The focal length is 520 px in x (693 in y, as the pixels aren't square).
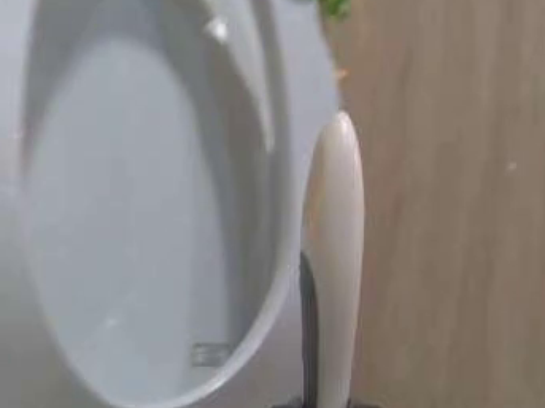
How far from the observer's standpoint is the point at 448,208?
0.724 meters

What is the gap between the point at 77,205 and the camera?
388 mm

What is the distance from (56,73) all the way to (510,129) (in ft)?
1.855

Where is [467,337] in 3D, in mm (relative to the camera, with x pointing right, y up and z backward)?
(264, -136, -674)

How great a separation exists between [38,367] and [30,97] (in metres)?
0.149

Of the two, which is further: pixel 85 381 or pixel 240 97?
pixel 240 97

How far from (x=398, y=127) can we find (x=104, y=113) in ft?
1.667

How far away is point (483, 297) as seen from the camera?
670mm

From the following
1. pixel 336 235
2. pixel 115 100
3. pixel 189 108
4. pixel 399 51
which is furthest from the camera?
pixel 399 51

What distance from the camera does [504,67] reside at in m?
0.709

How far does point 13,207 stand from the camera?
0.265 meters

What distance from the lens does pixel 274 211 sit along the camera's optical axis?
16.26 inches

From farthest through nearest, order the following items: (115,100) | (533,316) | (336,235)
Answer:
(533,316), (115,100), (336,235)

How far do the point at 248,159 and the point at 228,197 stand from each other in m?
0.040

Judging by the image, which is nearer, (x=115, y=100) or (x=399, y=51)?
(x=115, y=100)

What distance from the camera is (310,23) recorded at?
1.462 feet

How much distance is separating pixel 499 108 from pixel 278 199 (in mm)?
436

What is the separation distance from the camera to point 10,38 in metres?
0.267

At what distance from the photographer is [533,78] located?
680 millimetres

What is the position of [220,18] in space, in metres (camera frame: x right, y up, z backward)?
(-0.044, 0.117, -0.450)

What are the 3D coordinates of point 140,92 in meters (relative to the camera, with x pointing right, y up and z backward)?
(-0.107, 0.067, -0.434)

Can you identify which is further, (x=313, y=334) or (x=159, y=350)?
(x=159, y=350)

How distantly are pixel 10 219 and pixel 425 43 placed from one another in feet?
2.203
